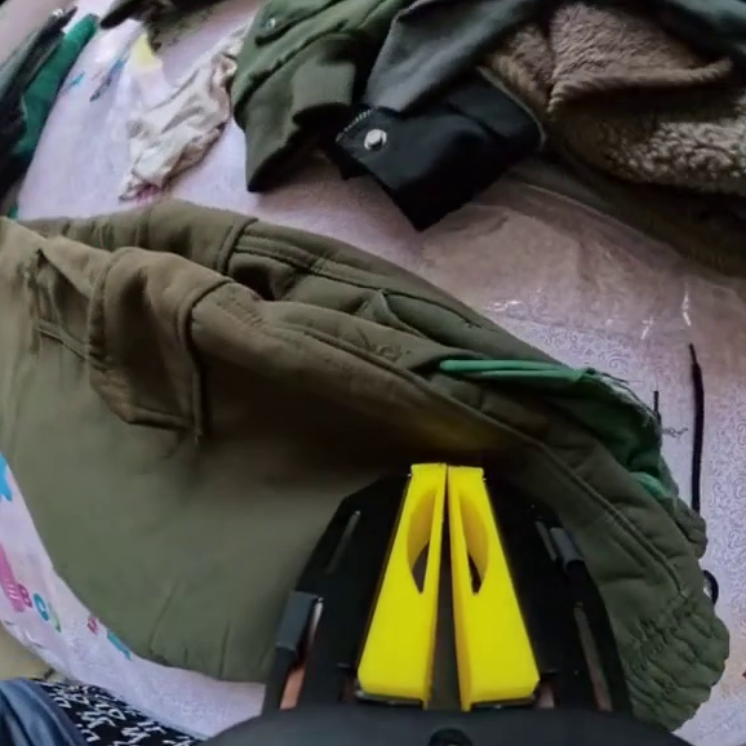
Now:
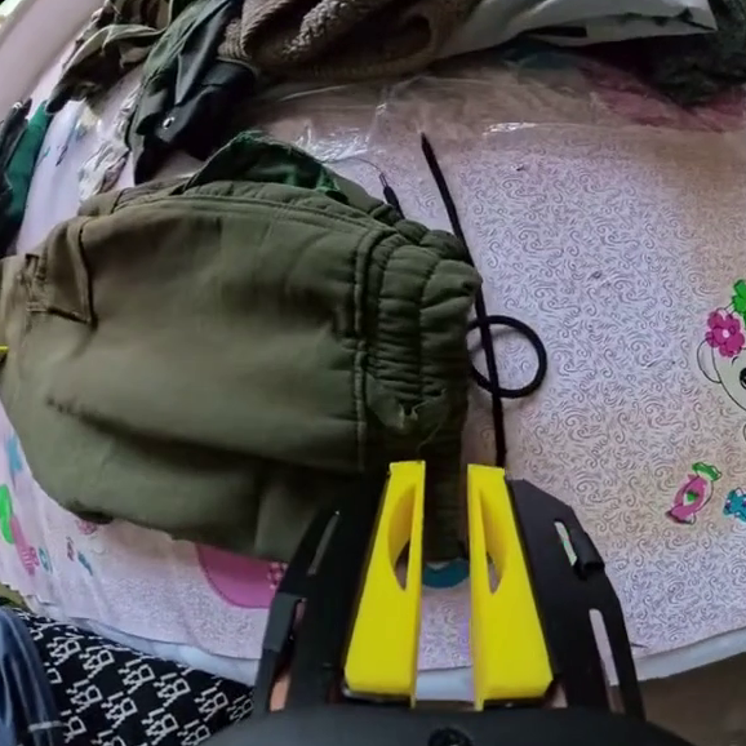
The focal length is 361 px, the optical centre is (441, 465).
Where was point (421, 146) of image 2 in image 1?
[689, 357]
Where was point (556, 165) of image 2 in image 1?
out of view
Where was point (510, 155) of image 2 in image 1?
out of view
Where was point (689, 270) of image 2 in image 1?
out of view
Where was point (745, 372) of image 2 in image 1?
out of view
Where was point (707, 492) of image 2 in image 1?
out of view
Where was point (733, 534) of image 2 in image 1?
out of view
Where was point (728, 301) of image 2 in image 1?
out of view
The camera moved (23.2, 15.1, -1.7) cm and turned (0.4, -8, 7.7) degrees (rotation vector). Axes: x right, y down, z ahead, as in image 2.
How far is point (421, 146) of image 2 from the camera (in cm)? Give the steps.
In image 1: (689, 357)
Lens distortion: too large to triangulate
Depth by eye ~ 23.2 cm
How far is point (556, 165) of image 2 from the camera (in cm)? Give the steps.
In image 1: out of view, so can't triangulate
Depth by eye ~ 22.1 cm
